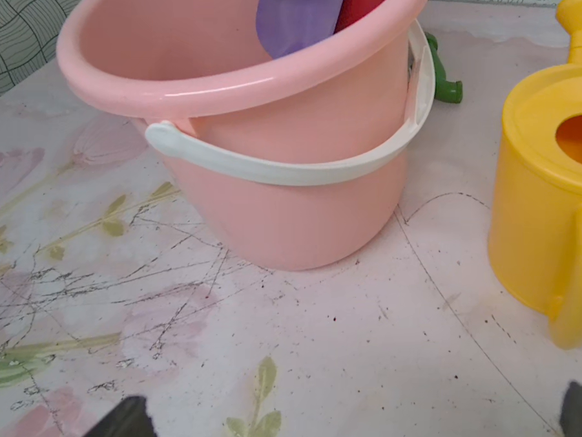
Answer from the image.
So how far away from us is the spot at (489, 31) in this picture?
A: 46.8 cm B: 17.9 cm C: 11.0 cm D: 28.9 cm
A
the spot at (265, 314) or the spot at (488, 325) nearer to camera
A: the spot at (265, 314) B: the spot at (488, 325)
B
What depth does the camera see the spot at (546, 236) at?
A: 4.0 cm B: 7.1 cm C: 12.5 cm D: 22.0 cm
D
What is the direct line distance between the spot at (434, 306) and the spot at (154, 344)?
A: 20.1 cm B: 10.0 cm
A
